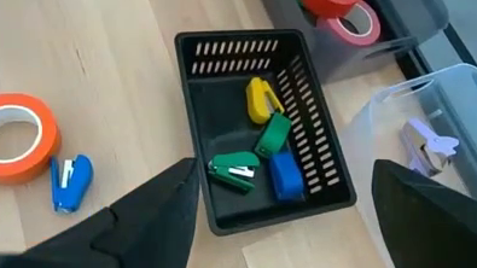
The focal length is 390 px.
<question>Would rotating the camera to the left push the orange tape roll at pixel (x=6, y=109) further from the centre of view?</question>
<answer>No</answer>
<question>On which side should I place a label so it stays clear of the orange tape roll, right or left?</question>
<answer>Right</answer>
